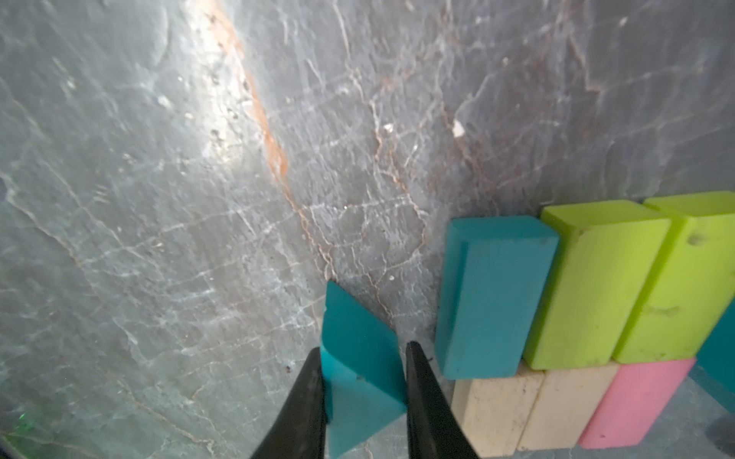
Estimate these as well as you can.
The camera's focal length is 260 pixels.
**Quick sanity check: the point at (262, 305) more than 5.7 cm out from the camera?**
Yes.

**the depth at the point at (626, 181), in cm? No need to be exact.**
Roughly 9 cm from the viewpoint.

**How far is the teal triangular prism at (357, 370) located from the teal bar at (493, 297), in cm? No need to be exact.**
Around 5 cm, point to point.

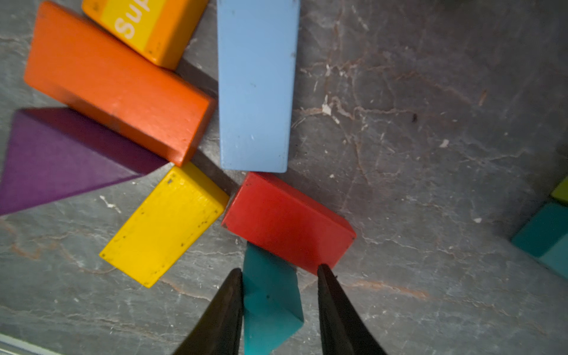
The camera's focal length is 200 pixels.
**Quick sanity check: the yellow bar at (166, 224) more than 5 cm out from the camera?**
Yes.

**the depth at the light blue bar at (256, 86), in cm? No need to be exact.**
Roughly 8 cm from the viewpoint.

**How far is the red bar at (285, 221) located from the point at (338, 63), in cm? No need to be exact.**
Around 7 cm, point to point.

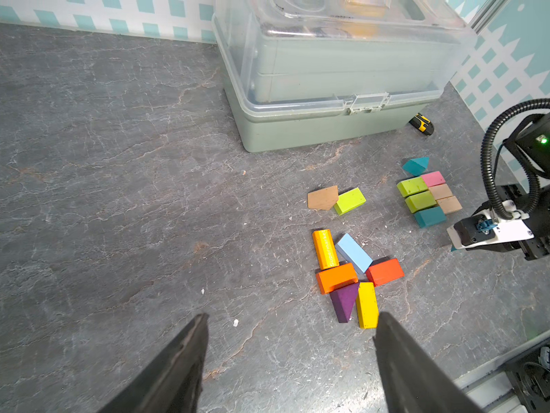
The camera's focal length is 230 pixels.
**Quick sanity check: the point at (142, 127) more than 17 cm out from the camera?**
Yes.

**the depth at the loose blocks at (337, 276), in cm? No need to be exact.**
Roughly 35 cm from the viewpoint.

**How far is the point at (249, 182) located from the loose blocks at (337, 276), in cm? No need to be exact.**
Around 21 cm, point to point.

